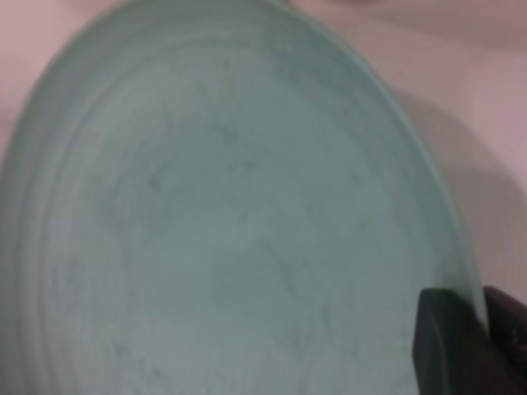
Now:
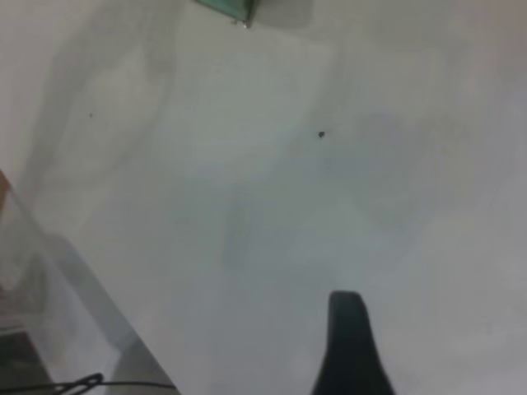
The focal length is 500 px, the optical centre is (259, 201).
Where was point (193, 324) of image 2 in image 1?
out of view
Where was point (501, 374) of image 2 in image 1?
out of view
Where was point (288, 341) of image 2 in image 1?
out of view
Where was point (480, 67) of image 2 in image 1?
out of view
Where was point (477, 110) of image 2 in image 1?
out of view
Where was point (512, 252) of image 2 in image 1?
out of view
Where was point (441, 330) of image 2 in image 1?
out of view
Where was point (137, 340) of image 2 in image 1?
out of view
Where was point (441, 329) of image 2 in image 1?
out of view
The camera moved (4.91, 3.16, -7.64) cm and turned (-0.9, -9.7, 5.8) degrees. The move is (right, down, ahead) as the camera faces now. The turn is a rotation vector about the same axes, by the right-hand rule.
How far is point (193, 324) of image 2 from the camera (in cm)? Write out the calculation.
Match in image 1: out of view, so can't triangulate
Depth ≈ 40.1 cm
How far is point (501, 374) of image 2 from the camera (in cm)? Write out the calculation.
Match in image 1: out of view, so can't triangulate
Depth ≈ 24.8 cm
